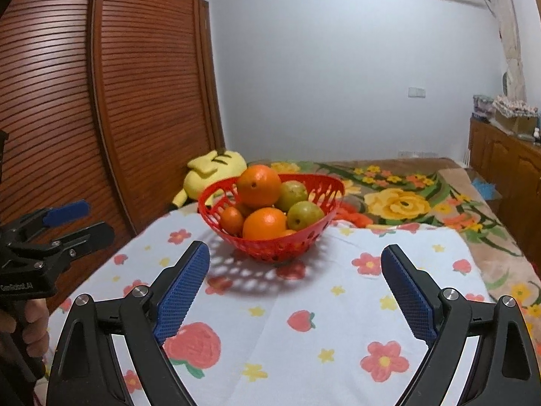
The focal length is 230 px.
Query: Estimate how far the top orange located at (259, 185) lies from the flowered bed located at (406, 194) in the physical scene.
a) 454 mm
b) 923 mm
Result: b) 923 mm
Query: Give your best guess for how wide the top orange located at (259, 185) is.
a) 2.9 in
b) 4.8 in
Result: a) 2.9 in
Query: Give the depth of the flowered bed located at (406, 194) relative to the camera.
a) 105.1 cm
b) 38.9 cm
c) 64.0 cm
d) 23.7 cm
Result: a) 105.1 cm
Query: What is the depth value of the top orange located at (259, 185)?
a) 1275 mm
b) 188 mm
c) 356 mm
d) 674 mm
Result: c) 356 mm
